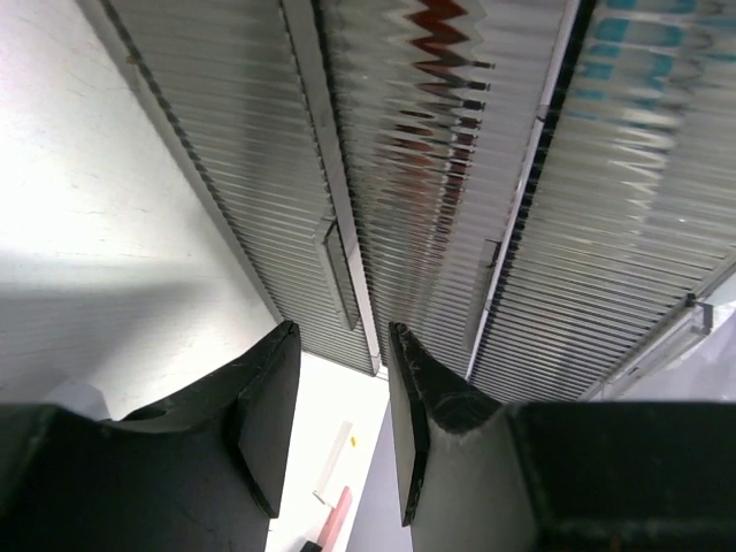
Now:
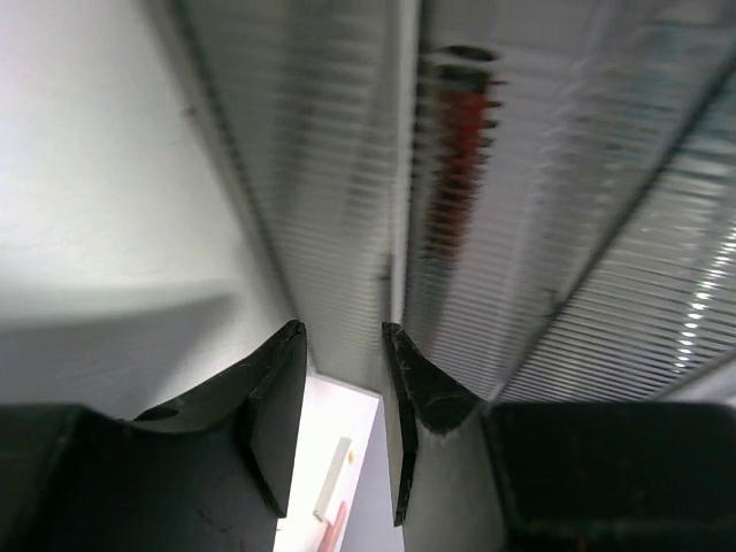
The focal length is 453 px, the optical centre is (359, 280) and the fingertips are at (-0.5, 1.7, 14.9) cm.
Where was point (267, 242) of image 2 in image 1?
[226, 216]
